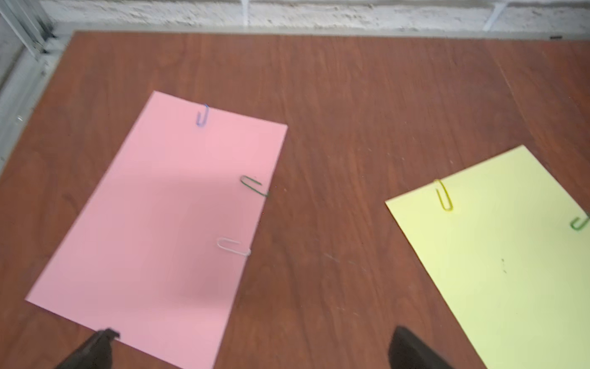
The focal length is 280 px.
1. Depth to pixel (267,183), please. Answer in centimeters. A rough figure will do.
26 centimeters, roughly.
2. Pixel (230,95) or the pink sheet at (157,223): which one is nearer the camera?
The pink sheet at (157,223) is nearer the lens.
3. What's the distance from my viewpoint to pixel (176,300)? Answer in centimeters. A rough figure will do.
The depth is 21 centimeters.
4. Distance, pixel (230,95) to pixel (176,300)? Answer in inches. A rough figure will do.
Best guess: 8 inches.
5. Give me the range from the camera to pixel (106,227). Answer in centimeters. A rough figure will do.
The depth is 23 centimeters.
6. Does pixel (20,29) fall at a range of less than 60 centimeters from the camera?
yes
